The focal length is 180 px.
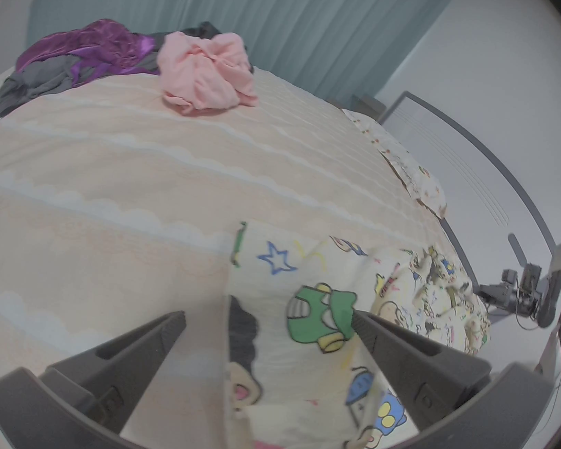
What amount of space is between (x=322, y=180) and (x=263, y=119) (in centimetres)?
15.4

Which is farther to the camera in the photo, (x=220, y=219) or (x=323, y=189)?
(x=323, y=189)

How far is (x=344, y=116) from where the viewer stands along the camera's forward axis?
2.949 ft

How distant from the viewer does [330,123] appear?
575 millimetres

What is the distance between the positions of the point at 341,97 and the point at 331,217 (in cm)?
167.6

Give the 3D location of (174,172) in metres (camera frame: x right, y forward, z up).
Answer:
(-0.086, 0.128, 0.043)

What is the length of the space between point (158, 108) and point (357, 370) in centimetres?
31.9

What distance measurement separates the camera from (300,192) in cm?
19.6

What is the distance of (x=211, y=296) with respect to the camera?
0.092 m

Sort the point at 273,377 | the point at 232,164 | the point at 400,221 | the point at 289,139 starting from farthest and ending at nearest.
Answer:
1. the point at 400,221
2. the point at 289,139
3. the point at 232,164
4. the point at 273,377

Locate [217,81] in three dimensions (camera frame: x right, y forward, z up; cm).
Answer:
(-8.0, 18.9, 18.9)

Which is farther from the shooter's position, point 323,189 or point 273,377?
point 323,189

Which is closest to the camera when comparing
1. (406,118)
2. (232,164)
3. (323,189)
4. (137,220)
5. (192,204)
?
(137,220)

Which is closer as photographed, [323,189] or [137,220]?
[137,220]

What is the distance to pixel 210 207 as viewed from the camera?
12.7 cm

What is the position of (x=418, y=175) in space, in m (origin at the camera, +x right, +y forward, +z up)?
(0.536, 0.580, 0.189)

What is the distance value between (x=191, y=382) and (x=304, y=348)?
0.062 metres

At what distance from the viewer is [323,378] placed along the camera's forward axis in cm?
7.4

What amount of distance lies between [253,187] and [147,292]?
0.391ft

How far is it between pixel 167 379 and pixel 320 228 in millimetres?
167

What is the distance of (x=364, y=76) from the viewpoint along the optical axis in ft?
3.873

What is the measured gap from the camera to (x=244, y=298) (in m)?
0.098

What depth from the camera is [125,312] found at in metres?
0.063
